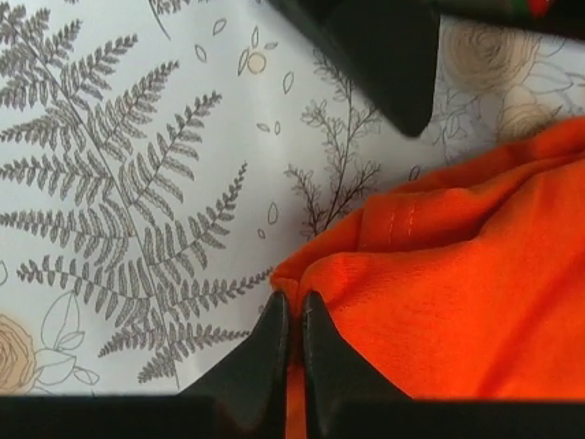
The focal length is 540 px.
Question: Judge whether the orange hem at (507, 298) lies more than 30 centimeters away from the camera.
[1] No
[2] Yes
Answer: [1] No

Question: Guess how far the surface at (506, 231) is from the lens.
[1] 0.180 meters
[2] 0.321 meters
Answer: [1] 0.180 meters

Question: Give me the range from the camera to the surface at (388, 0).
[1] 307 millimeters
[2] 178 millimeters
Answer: [2] 178 millimeters

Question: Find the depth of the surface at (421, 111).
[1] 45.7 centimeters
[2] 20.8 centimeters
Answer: [2] 20.8 centimeters

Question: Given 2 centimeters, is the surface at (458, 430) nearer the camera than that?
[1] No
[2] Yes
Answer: [1] No

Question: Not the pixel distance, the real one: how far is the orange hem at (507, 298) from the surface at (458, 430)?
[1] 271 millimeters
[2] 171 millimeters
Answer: [2] 171 millimeters

